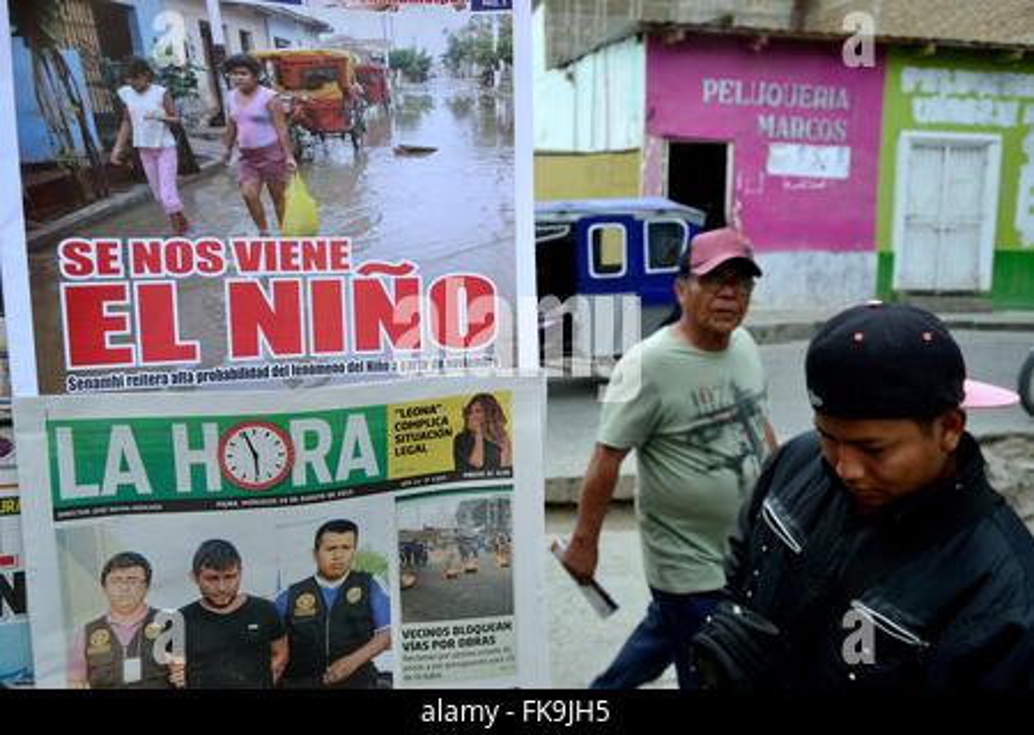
How far is the man in gray polo shirt at <683, 453> away from the pink baseball cap at <718, 251>? Report lengths in m. Round it. Format: JSON
Answer: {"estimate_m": 0.5}
